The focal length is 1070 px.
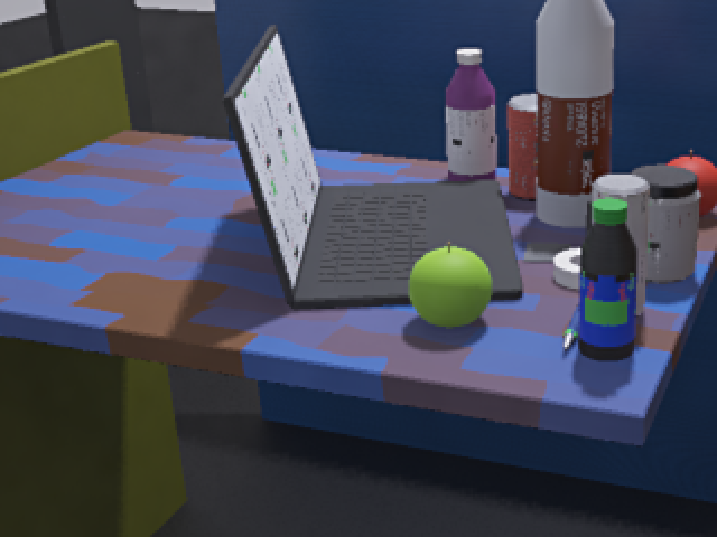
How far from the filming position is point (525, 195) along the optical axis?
1316 mm

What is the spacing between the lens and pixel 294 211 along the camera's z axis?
1.17 metres

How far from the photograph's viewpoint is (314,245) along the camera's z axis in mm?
1199

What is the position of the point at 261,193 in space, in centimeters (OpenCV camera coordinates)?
(-8.8, -7.1, 102.8)

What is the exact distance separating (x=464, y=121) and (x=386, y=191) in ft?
0.44

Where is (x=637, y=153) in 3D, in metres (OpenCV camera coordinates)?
(0.443, -0.184, 1.655)

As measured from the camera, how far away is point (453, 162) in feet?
4.55

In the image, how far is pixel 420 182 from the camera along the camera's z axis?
137.4 cm

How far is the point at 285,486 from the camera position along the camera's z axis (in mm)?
2008

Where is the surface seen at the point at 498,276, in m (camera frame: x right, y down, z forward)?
(0.144, 0.008, 1.088)

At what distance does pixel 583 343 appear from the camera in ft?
3.09

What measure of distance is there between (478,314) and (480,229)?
0.768 feet

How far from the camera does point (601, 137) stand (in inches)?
47.03

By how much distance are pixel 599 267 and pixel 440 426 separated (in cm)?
118.3

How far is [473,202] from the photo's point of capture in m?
1.29
